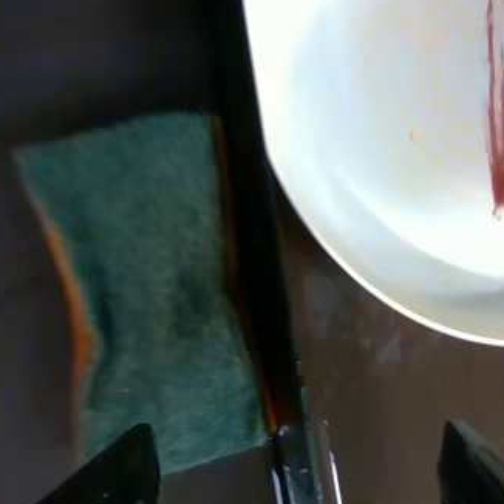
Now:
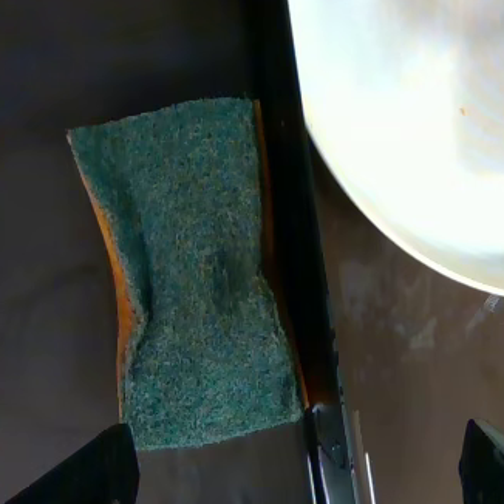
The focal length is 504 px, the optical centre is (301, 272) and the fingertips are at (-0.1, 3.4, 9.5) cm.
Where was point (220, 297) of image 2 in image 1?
[182, 320]
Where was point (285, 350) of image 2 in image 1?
[250, 372]
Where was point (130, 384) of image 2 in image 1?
[87, 412]
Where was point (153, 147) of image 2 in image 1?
[108, 166]
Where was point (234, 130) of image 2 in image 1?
[193, 148]
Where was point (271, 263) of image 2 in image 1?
[234, 282]
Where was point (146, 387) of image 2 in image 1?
[104, 415]
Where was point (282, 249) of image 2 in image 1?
[244, 266]
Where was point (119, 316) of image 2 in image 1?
[74, 341]
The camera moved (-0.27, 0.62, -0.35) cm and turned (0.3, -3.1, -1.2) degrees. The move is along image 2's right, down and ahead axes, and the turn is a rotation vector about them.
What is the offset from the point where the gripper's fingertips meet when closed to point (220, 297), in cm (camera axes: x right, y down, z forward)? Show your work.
Match in image 1: (182, 320)
Lens distortion: small
With the camera's turn undone = (182, 320) rotated by (-0.3, 3.1, 1.2) degrees = (209, 320)
Disparity in y = 320 − 297 = 23 px
Pixels from centre = 320 − 272 = 48 px
Depth = (focal length × move down − pixels from centre × move ahead) ÷ disparity = (504 × 0.62 − 48 × (-0.35)) ÷ 23 = (312.48 − (-16.8)) ÷ 23 = 329.28 ÷ 23 = 14.3 cm
Right of the camera = (x − centre x) × depth ÷ focal length = (220 − 301) × 14.3 ÷ 504 = -2.3 cm
Down from the camera = (y − centre y) × depth ÷ focal length = (297 − 272) × 14.3 ÷ 504 = 0.7 cm
Offset = (right, down, depth) − fingertips = (-2.3, 0.7, 14.3) − (-0.1, 3.4, 9.5) = (-2.2, -2.7, 4.8) cm
Would the fingertips close on that exact spot? no
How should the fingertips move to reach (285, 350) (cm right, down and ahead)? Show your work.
Match in image 1: (250, 372)
Lens distortion: small
With the camera's turn undone = (250, 372) rotated by (-0.3, 3.1, 1.2) degrees = (275, 374)
Disparity in y = 374 − 350 = 24 px
Pixels from centre = 374 − 272 = 102 px
Depth = (focal length × move down − pixels from centre × move ahead) ÷ disparity = (504 × 0.62 − 102 × (-0.35)) ÷ 24 = (312.48 − (-35.7)) ÷ 24 = 348.18 ÷ 24 = 14.5 cm
Right of the camera = (x − centre x) × depth ÷ focal length = (285 − 301) × 14.5 ÷ 504 = -0.5 cm
Down from the camera = (y − centre y) × depth ÷ focal length = (350 − 272) × 14.5 ÷ 504 = 2.2 cm
Offset = (right, down, depth) − fingertips = (-0.5, 2.2, 14.5) − (-0.1, 3.4, 9.5) = (-0.4, -1.2, 5.0) cm
Would the fingertips close on that exact spot? no
